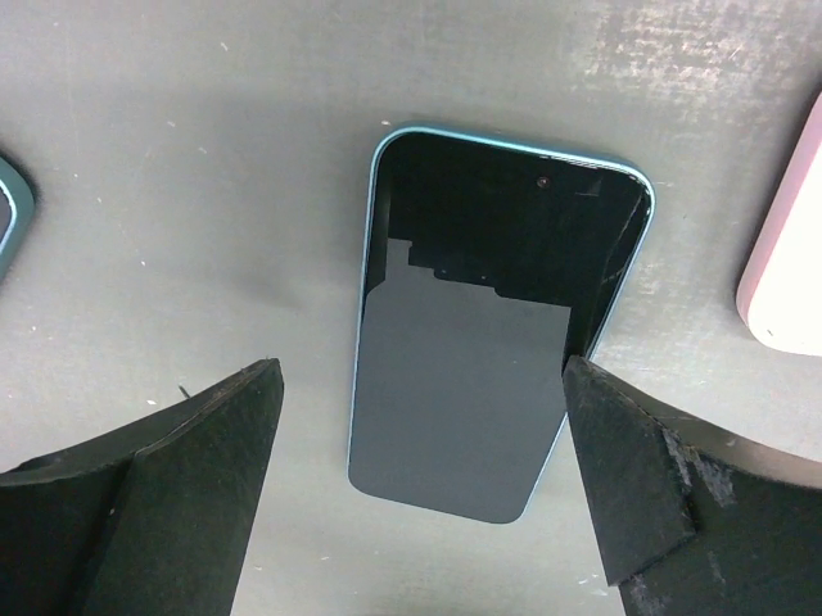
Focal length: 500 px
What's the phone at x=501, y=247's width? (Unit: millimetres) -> 70 millimetres
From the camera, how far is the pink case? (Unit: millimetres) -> 130 millimetres
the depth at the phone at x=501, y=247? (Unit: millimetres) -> 136 millimetres
